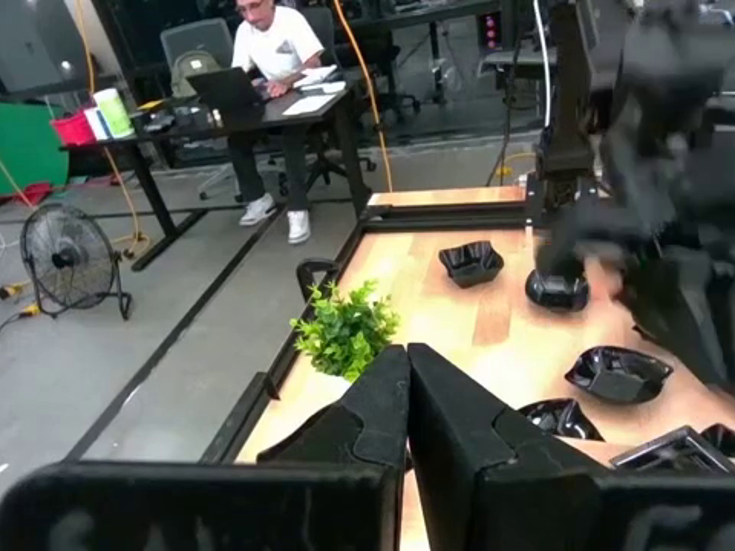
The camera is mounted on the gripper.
Which sits further from the lens, point [94, 227] or point [280, 387]? point [94, 227]
I want the one farther from the camera, point [449, 233] or the desk near [205, 129]. desk near [205, 129]
Point [403, 418] or point [49, 198]: which one is nearer the camera? point [403, 418]
Point [665, 270]: less than 500 millimeters from camera? Yes or no? Yes.
